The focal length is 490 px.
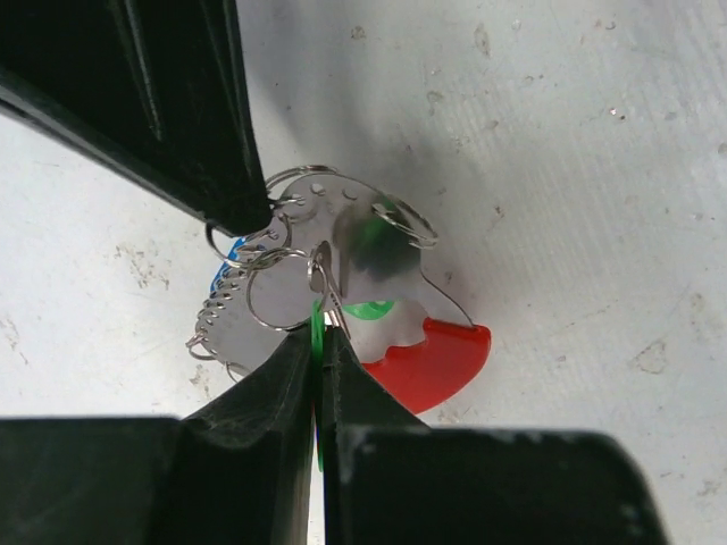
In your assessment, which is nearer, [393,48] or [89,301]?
[393,48]

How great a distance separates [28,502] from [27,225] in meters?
0.31

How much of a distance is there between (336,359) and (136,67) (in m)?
0.08

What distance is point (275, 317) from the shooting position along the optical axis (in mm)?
152

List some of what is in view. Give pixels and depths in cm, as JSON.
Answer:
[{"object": "green tag", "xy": [316, 323], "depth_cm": 13.6}]

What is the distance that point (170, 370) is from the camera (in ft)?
0.87

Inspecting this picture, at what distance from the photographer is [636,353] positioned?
175 mm

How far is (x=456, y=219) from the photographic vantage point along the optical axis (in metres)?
0.18

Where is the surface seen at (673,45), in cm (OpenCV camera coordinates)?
(9.0, -6.6, 14.7)

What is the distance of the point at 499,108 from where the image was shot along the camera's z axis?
0.552 feet

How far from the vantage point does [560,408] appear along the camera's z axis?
191 millimetres

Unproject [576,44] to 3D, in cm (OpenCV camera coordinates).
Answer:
(6.6, -7.0, 15.5)

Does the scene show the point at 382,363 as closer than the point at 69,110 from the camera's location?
No

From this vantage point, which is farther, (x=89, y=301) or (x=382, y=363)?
(x=89, y=301)

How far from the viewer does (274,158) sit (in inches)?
8.07

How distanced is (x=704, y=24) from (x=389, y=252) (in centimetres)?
10.9

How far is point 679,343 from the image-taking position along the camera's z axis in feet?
0.55

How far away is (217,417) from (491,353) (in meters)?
0.14
